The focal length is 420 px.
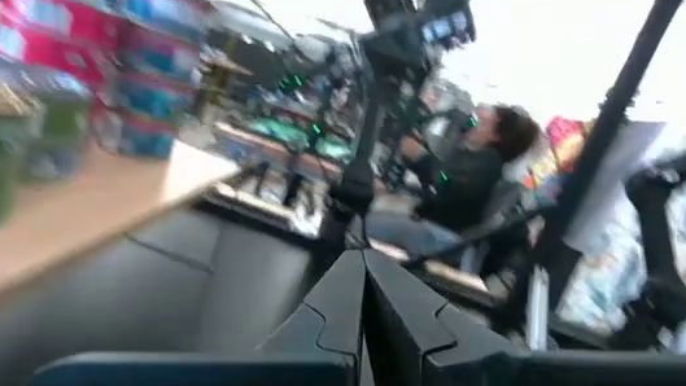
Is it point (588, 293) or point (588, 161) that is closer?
point (588, 161)

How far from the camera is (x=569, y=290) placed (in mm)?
3190

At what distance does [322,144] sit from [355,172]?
1294 mm

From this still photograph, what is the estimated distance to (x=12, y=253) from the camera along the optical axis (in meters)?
0.193

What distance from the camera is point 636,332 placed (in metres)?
0.791

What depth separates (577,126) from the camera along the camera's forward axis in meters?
4.006

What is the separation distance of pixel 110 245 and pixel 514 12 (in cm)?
419.8

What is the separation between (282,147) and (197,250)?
4.282ft

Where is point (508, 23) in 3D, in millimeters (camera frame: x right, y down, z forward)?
(1476, -1509, 3800)

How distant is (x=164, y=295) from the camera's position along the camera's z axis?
460 millimetres

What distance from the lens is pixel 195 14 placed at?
15.04 inches

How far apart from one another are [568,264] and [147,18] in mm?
3507

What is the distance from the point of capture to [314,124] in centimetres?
203.1

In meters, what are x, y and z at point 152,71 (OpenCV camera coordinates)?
(-0.172, -0.109, 0.372)

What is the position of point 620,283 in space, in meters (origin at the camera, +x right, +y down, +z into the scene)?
(1.769, 0.576, 2.722)

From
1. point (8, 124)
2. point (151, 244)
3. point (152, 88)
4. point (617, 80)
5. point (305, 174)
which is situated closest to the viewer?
point (8, 124)

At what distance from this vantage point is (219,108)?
4.770m

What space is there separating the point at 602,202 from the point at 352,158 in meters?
3.147

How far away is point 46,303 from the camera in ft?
1.254

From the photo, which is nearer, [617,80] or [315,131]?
[617,80]

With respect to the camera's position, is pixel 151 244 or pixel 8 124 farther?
pixel 151 244

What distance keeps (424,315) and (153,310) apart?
43.1 cm

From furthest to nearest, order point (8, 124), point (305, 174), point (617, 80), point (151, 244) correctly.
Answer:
point (305, 174) > point (617, 80) > point (151, 244) > point (8, 124)
